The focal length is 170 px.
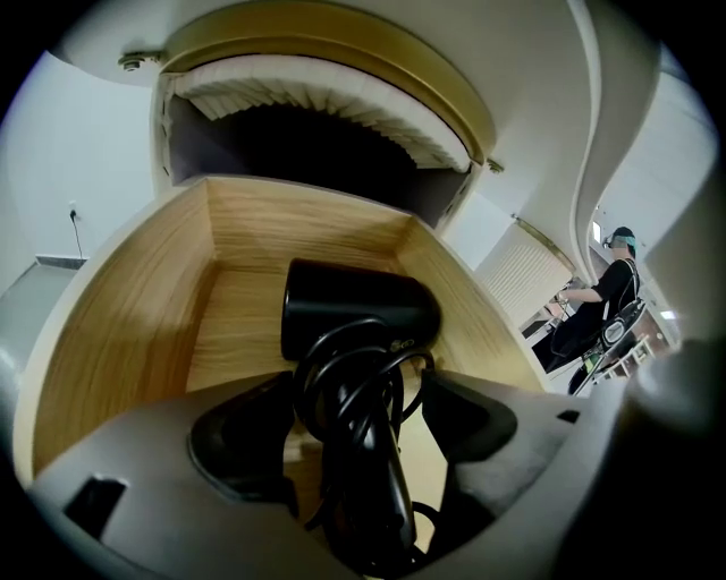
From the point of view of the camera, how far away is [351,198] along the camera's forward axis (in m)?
0.14

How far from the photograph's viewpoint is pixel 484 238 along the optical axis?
2.113ft

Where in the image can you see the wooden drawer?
(125,312)

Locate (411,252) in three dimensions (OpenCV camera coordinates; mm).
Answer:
(54, -43, 178)

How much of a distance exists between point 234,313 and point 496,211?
2.898 feet

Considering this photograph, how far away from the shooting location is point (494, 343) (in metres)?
0.10

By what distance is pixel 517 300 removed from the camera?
457mm

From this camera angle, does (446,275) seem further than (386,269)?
No

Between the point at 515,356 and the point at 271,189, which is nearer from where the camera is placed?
the point at 515,356

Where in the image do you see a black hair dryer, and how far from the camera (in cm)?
(356, 306), 11.0 cm

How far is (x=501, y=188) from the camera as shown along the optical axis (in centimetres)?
52.8

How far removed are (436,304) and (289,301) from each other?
117 millimetres

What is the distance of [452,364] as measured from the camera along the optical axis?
0.13 m

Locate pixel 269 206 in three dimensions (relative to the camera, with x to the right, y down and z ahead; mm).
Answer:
(-79, -74, 129)

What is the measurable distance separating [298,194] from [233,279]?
105 millimetres

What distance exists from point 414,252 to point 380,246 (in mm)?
40

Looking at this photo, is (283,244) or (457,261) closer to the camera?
(457,261)

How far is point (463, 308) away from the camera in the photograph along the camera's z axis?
0.399 ft

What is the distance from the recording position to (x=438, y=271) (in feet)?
0.47
